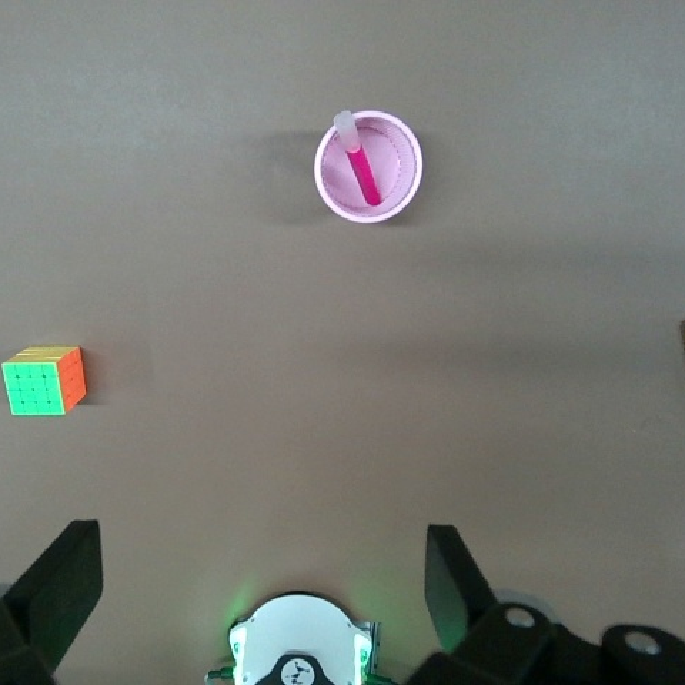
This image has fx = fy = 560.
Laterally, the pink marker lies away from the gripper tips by 1.9 inches to the right.
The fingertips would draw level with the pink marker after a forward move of 11.7 inches.
